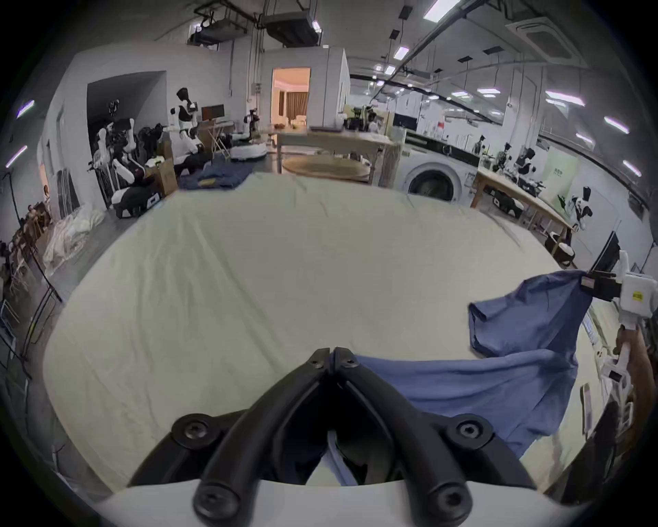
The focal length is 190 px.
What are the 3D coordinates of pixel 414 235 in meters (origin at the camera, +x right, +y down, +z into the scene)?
(0.247, -0.081, 0.527)

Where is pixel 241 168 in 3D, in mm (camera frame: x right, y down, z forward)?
(-398, -432, 764)

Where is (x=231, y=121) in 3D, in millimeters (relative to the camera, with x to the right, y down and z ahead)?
(-2447, -3570, 3654)

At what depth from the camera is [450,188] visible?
1.147 metres

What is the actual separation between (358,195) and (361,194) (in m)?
0.026

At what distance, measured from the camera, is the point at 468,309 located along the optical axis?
0.337 metres

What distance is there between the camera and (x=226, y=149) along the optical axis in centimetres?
314.7

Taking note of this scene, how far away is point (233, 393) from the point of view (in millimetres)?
199

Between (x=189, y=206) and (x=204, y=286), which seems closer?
(x=204, y=286)

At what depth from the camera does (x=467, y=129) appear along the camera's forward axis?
4.659 m

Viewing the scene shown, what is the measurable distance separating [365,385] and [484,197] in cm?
508.2

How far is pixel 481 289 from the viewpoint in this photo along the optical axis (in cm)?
38.7

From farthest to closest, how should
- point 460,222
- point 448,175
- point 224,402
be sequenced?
1. point 448,175
2. point 460,222
3. point 224,402

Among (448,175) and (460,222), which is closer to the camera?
(460,222)

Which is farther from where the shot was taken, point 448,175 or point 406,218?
point 448,175

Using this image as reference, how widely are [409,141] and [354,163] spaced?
76.5cm

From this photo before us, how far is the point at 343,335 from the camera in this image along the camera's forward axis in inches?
11.18

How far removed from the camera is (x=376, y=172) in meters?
1.462

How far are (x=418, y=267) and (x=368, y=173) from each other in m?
1.275

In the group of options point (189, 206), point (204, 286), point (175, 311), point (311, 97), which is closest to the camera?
point (175, 311)

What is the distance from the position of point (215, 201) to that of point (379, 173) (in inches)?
50.65

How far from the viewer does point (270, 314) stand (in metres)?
0.297

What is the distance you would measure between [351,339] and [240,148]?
146.44 inches
